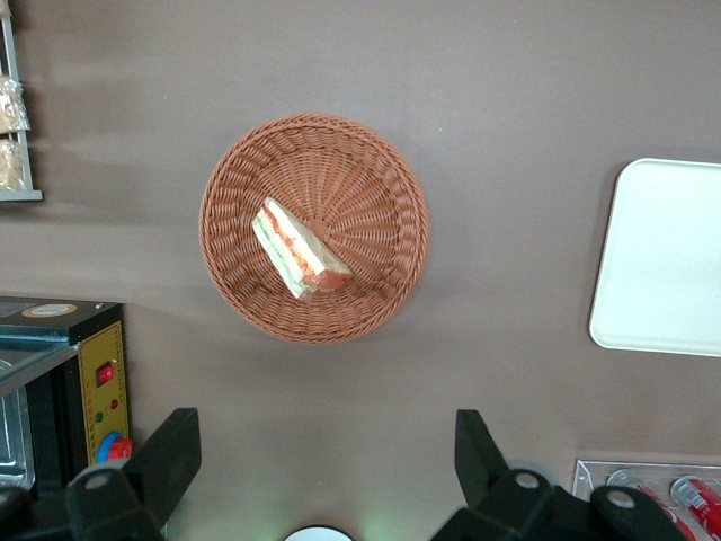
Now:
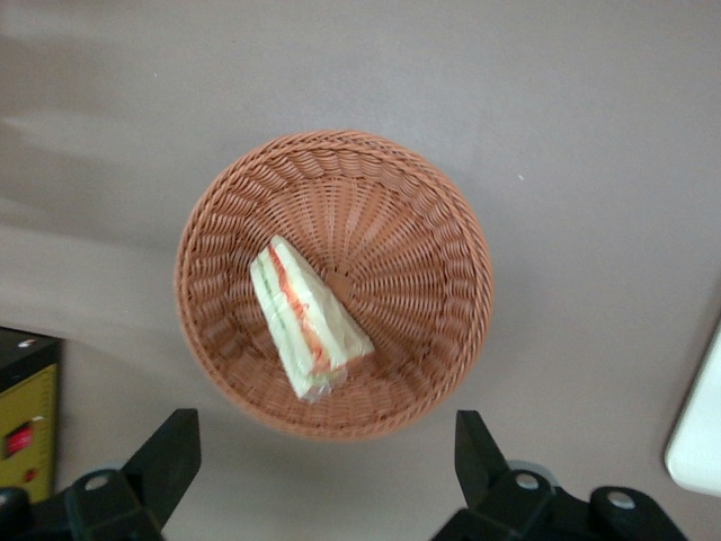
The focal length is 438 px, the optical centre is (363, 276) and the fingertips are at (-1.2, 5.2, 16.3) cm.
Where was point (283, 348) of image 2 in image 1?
[282, 270]
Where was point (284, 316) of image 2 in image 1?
[279, 249]
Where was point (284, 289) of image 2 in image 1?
[277, 231]
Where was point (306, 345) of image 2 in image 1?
[296, 264]
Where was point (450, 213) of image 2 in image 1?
[387, 161]
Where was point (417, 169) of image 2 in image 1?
[358, 132]
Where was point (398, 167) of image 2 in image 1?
[345, 133]
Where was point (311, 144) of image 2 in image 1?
[281, 127]
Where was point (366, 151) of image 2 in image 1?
[321, 125]
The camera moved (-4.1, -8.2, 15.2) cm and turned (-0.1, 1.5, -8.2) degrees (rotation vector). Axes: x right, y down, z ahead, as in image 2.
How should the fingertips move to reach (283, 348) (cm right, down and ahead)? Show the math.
In image 1: (282, 270)
Lens distortion: small
Corrected for the turn = (282, 270) rotated by (0.1, -1.5, 8.2) degrees = (272, 257)
Shift in y = 257 − 348 = -91 px
Pixels from centre = 257 − 276 = -19 px
Depth = (focal length × move down − pixels from centre × move ahead) / shift = (438 × (-8.2) − (-19) × 15.2) / (-91) = (-3591.6 − (-288.8)) / (-91) = -3302.8 / (-91) = 36.3 cm
Right of the camera = (x − centre x) × depth / focal length = (283 − 363) × 36.3 / 438 = -6.6 cm
Down from the camera = (y − centre y) × depth / focal length = (348 − 276) × 36.3 / 438 = 6.0 cm
Offset = (right, down, depth) − fingertips = (-6.6, 6.0, 36.3) − (-1.2, 5.2, 16.3) = (-5.4, 0.8, 20.0) cm
Would closing now pinch that exact spot? no
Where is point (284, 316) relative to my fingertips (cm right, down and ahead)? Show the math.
In image 1: (279, 249)
Lens distortion: small
Corrected for the turn = (279, 249) rotated by (0.1, -1.5, 8.2) degrees = (272, 236)
Shift in y = 236 − 316 = -80 px
Pixels from centre = 236 − 276 = -40 px
Depth = (focal length × move down − pixels from centre × move ahead) / shift = (438 × (-8.2) − (-40) × 15.2) / (-80) = (-3591.6 − (-608)) / (-80) = -2983.6 / (-80) = 37.3 cm
Right of the camera = (x − centre x) × depth / focal length = (284 − 363) × 37.3 / 438 = -6.7 cm
Down from the camera = (y − centre y) × depth / focal length = (316 − 276) × 37.3 / 438 = 3.4 cm
Offset = (right, down, depth) − fingertips = (-6.7, 3.4, 37.3) − (-1.2, 5.2, 16.3) = (-5.5, -1.8, 21.0) cm
Would closing now pinch that exact spot? no
